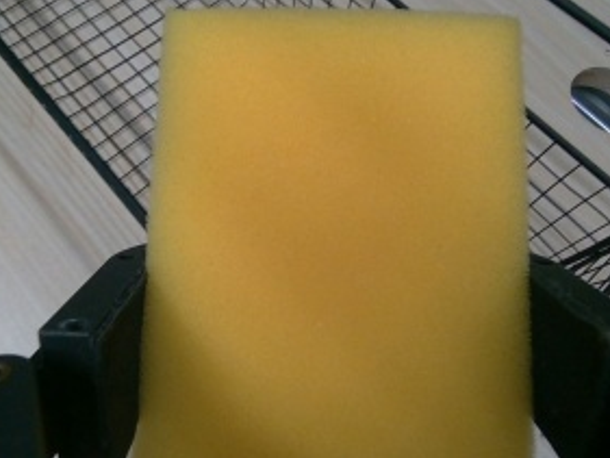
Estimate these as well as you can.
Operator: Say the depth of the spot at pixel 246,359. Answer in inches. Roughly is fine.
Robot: 3 inches
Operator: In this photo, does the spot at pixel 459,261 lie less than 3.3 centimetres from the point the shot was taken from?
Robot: no
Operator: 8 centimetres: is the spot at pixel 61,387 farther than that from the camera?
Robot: no
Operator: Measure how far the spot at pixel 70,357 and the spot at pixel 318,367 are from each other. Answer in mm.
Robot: 37 millimetres
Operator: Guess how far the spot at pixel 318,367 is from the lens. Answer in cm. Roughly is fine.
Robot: 8 centimetres
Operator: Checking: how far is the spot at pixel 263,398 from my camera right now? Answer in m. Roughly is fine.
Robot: 0.08 metres
